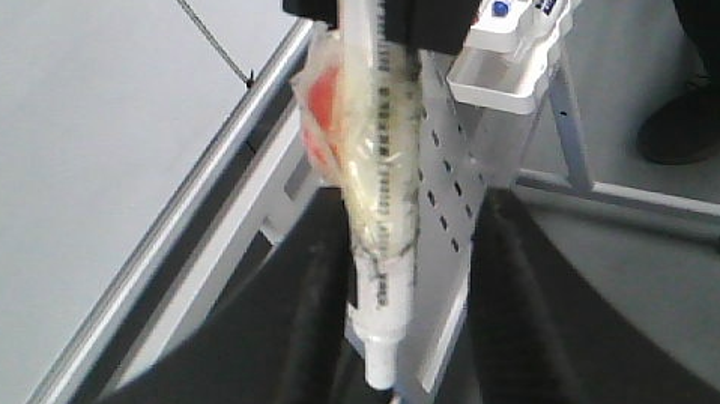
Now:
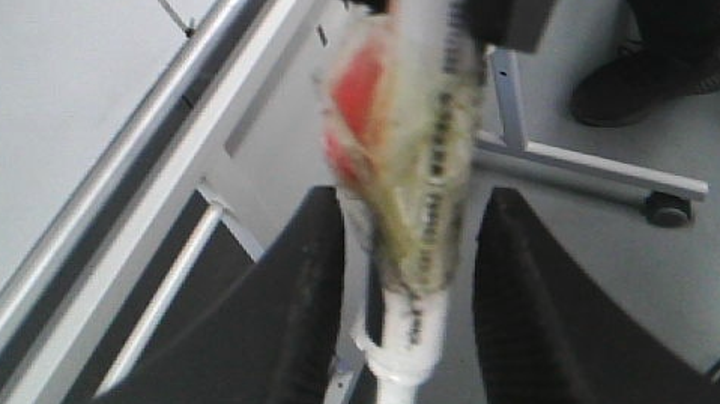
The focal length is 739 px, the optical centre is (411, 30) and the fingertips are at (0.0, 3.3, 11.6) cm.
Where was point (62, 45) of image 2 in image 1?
[137, 99]
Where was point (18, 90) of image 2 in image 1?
[99, 141]
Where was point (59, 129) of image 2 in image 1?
[134, 176]
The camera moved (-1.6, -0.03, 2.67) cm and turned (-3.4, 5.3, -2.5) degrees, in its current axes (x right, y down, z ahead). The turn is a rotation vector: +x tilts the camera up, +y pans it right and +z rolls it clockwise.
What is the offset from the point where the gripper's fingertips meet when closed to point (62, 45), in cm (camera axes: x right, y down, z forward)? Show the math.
Match in image 1: (137, 99)
Lens distortion: small
With the camera's turn undone = (137, 99) rotated by (3.4, -5.3, 2.5) degrees = (55, 43)
Parallax in x = 55 - 62 = -7 px, too small to triangulate
Estimated depth ≈ 32.8 cm
Right of the camera ≈ -15.3 cm
Down from the camera ≈ 0.7 cm
Offset = (right, down, depth) - fingertips = (-15.3, 0.7, 32.8) - (0.0, 3.3, 11.6) = (-15.3, -2.6, 21.2) cm
Between the fingers? no
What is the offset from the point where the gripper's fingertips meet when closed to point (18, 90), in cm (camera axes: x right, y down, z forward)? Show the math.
Match in image 1: (99, 141)
Lens distortion: small
With the camera's turn undone = (99, 141) rotated by (3.4, -5.3, 2.5) degrees = (14, 85)
Parallax in y = 85 - 90 = -5 px, too small to triangulate
Estimated depth ≈ 31.2 cm
Right of the camera ≈ -16.4 cm
Down from the camera ≈ 2.5 cm
Offset = (right, down, depth) - fingertips = (-16.4, 2.5, 31.2) - (0.0, 3.3, 11.6) = (-16.4, -0.8, 19.6) cm
Between the fingers? no
